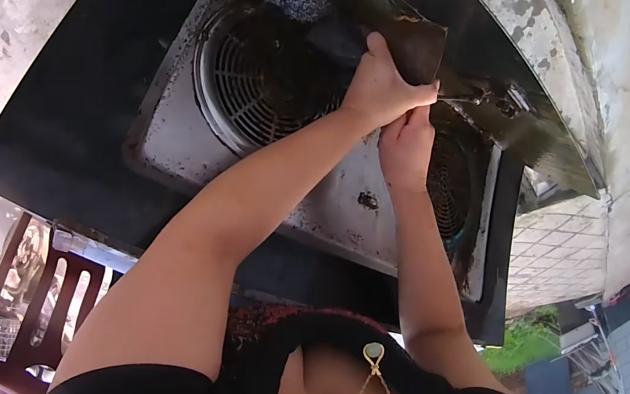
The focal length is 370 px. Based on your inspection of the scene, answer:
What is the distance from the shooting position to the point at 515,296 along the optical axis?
238.0cm

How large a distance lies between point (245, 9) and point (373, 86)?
0.204 meters

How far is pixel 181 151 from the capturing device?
1.215 ft

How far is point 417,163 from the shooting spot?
1.306 feet

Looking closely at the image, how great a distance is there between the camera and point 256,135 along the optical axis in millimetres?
426

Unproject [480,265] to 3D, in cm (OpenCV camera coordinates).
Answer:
(33.4, 14.2, 68.0)

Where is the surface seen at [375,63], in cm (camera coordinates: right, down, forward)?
(6.8, -13.9, 37.2)

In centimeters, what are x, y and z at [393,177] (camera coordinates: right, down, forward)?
(8.8, -2.1, 40.5)

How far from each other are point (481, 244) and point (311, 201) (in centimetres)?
43.0

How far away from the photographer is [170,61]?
1.177 ft

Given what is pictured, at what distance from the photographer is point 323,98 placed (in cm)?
48.6

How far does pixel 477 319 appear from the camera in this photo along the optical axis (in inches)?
25.13

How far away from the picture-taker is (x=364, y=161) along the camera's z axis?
52.9cm

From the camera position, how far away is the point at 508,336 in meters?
3.591

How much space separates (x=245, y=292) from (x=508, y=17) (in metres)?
0.858

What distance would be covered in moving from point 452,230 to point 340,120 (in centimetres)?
39.9
